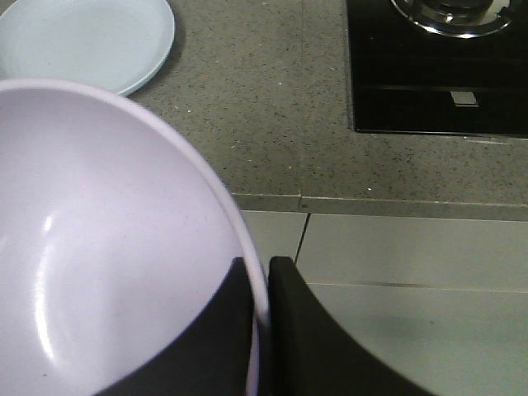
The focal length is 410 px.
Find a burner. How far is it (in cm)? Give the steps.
Location: (455, 18)
Opposite edges: (407, 18), (511, 18)
Apparent span = 511 − 407 = 104 px
True span ≈ 13.7 cm
Distance = focal length × true span / apparent span = 410 × 13.7 / 104 = 54.0 cm
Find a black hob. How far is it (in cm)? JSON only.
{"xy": [424, 78], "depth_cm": 50.7}
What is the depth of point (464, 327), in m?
1.063
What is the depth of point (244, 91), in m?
0.498
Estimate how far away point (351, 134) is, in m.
0.470
